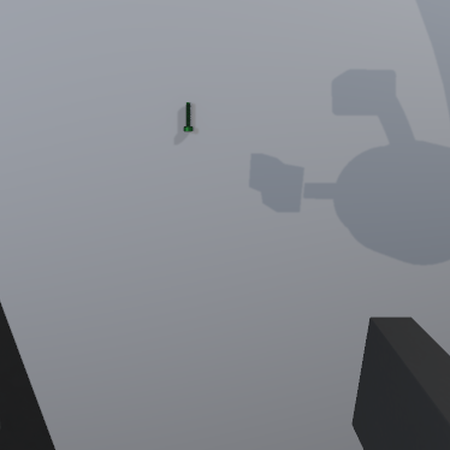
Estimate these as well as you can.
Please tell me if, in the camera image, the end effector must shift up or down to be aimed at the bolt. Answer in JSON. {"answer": "up"}
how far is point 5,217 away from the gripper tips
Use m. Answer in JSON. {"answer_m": 0.319}
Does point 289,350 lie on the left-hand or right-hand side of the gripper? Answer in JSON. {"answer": "right"}
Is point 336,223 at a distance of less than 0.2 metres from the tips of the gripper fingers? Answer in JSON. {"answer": false}
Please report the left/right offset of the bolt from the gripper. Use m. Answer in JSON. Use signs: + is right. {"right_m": 0.006}
